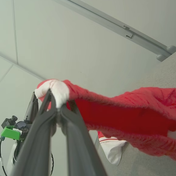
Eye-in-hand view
Please report the distance between the lens and the surface at column 110, row 157. Give it in mm. -> 518
Looking at this photo, what's the depth of the surface at column 119, row 152, in mm? -> 513
If you measured from the camera, would the surface at column 163, row 52 or the surface at column 173, row 68 be closer? -> surface at column 173, row 68
